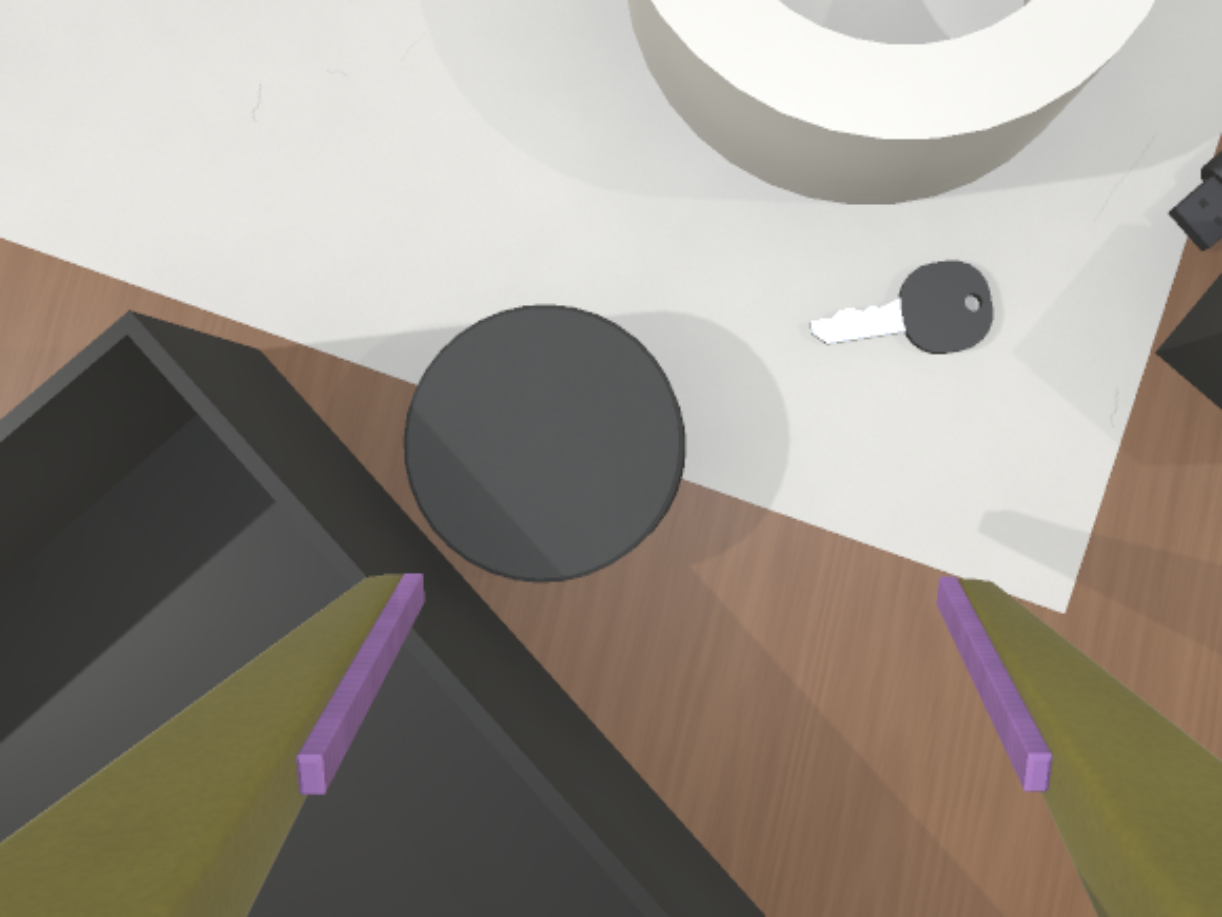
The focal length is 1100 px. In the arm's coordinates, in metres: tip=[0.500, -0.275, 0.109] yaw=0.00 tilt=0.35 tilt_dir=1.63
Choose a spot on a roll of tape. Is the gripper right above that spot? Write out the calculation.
Roll of tape: at (877, 95)
Going straight down, the gripper lands at: (694, 545)
Error right in the picture ≈ 0.034 m
Error up in the picture ≈ 0.086 m
Picture right, in the arm's axes = (cos(yaw), sin(yaw)) = (cos(0.00), sin(0.00)) = (1.000, 0.000)
Picture up, in the arm's axes = (-sin(yaw), cos(yaw)) = (0.000, 1.000)
Move = error right × picture right + error up × picture up = 0.034 × (1.000, 0.000) + 0.086 × (0.000, 1.000) = (0.034, 0.086) m
New position = tip + move = (0.500, -0.275) + (0.034, 0.086) = (0.534, -0.189) m
Length of the move = √(0.034² + 0.086²) = 0.092 m
Lined up (within 0.02 m)? 0.092 ≥ 0.02, so no
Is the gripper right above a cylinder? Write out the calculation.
Cylinder: at (544, 443)
Going straight down, the gripper lands at: (694, 545)
Error right in the picture ≈ -0.030 m
Error up in the picture ≈ 0.022 m
Picture right, in the arm's axes = (cos(yaw), sin(yaw)) = (cos(0.00), sin(0.00)) = (1.000, 0.000)
Picture up, in the arm's axes = (-sin(yaw), cos(yaw)) = (0.000, 1.000)
Move = error right × picture right + error up × picture up = -0.030 × (1.000, 0.000) + 0.022 × (0.000, 1.000) = (-0.030, 0.022) m
New position = tip + move = (0.500, -0.275) + (-0.030, 0.022) = (0.470, -0.253) m
Length of the move = √((-0.030)² + 0.022²) = 0.037 m
Lined up (within 0.02 m)? 0.037 ≥ 0.02, so no
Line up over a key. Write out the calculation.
Key: at (921, 313)
Going straight down, the gripper lands at: (694, 545)
Error right in the picture ≈ 0.051 m
Error up in the picture ≈ 0.053 m
Picture right, in the arm's axes = (cos(yaw), sin(yaw)) = (cos(0.00), sin(0.00)) = (1.000, 0.000)
Picture up, in the arm's axes = (-sin(yaw), cos(yaw)) = (0.000, 1.000)
Move = error right × picture right + error up × picture up = 0.051 × (1.000, 0.000) + 0.053 × (0.000, 1.000) = (0.051, 0.053) m
New position = tip + move = (0.500, -0.275) + (0.051, 0.053) = (0.551, -0.222) m
Length of the move = √(0.051² + 0.053²) = 0.074 m
Lined up already (within 0.02 m)? 0.074 ≥ 0.02, so no
